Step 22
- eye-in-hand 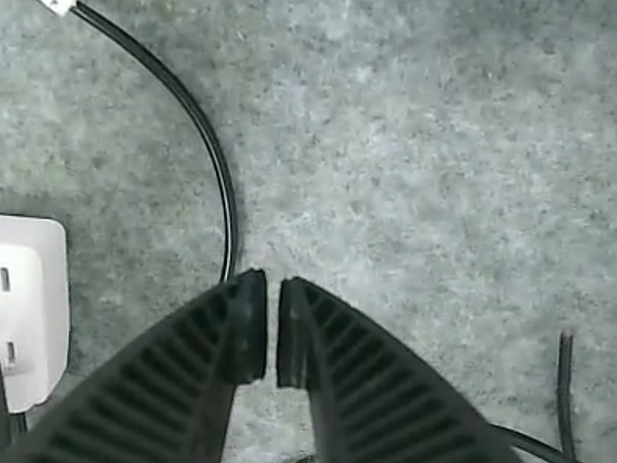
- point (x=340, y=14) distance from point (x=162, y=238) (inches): 3.1
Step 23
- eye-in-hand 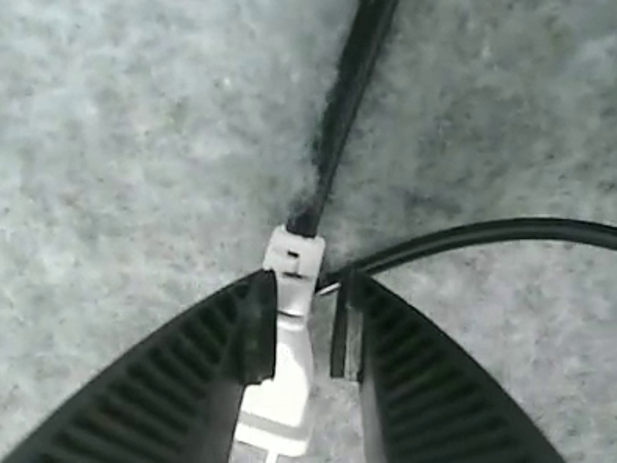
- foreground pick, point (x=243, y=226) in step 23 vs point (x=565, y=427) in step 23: point (x=243, y=226) in step 23
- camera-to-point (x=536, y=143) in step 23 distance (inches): 4.9
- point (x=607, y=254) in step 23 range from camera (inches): 5.3
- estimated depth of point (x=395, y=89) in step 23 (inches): 4.7
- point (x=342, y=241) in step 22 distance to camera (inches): 7.9
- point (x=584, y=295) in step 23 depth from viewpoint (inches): 5.5
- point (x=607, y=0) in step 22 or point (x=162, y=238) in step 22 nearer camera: point (x=607, y=0) in step 22
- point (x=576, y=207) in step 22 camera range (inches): 7.6
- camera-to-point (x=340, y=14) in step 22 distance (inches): 6.9
